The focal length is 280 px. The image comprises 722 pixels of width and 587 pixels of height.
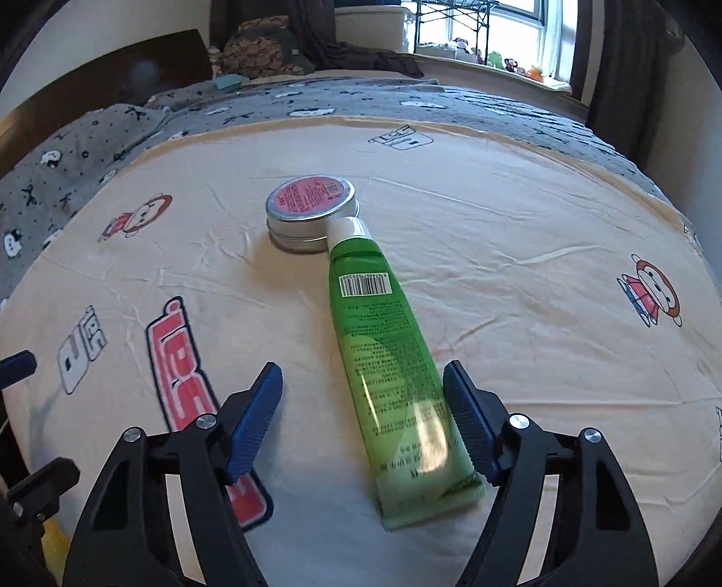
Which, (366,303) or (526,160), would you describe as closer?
(366,303)

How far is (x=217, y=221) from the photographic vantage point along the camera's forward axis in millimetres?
221

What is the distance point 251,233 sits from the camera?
0.673ft

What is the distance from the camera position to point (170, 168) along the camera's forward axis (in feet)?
1.130

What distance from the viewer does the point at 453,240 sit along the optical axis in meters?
0.191

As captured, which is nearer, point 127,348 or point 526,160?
point 127,348

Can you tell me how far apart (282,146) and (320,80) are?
2.726 feet

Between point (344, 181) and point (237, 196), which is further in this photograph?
point (237, 196)

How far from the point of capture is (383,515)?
3.45 inches

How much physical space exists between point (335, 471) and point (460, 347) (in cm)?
8.7

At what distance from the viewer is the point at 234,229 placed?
0.210 meters

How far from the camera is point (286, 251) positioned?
0.187 m

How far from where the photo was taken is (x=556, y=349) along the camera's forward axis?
13.2cm

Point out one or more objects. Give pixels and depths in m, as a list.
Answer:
- pink label (310, 196): 0.185 m
- white cap (348, 230): 0.162 m
- cream printed sheet (519, 253): 0.182 m

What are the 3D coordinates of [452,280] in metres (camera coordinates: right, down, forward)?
(0.057, -0.011, 0.167)

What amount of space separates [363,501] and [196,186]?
358 millimetres

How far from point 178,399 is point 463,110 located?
636mm

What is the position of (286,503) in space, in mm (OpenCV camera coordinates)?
(-31, 87, 91)
